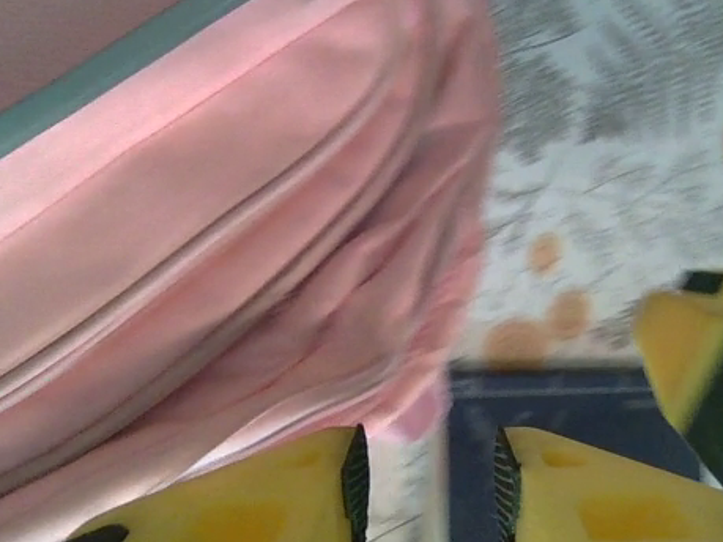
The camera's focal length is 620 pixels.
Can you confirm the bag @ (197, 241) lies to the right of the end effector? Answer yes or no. No.
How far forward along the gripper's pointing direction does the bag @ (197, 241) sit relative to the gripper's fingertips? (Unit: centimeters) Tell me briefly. Still 8.7cm.
